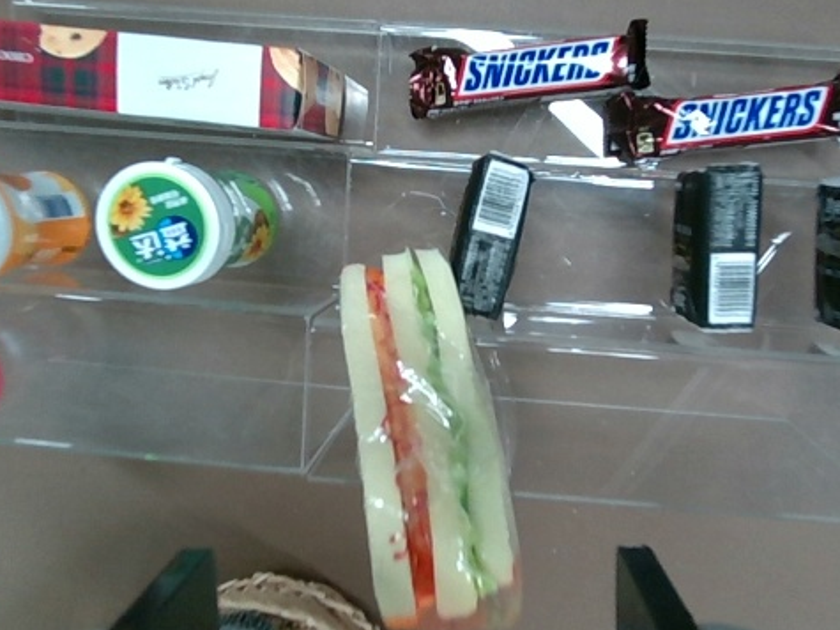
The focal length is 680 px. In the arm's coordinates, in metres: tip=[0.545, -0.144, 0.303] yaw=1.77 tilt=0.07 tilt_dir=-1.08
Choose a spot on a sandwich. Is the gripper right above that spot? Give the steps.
Sandwich: at (427, 446)
Spot straight below the gripper: (457, 427)
Gap right in the picture ≈ -0.010 m
Gap up in the picture ≈ -0.006 m
Picture right, in the arm's axes = (cos(yaw), sin(yaw)) = (cos(1.77), sin(1.77)) = (-0.198, 0.980)
Picture up, in the arm's axes = (-sin(yaw), cos(yaw)) = (-0.980, -0.198)
Move = gap right × picture right + gap up × picture up = -0.010 × (-0.198, 0.980) + (-0.006) × (-0.980, -0.198) = (0.008, -0.009) m
Goal = tip + move = (0.545, -0.144) + (0.008, -0.009) = (0.553, -0.153) m
Distance to move = √(0.008² + (-0.009)²) = 0.012 m
Lined up (within 0.02 m)? 0.012 < 0.02, so yes
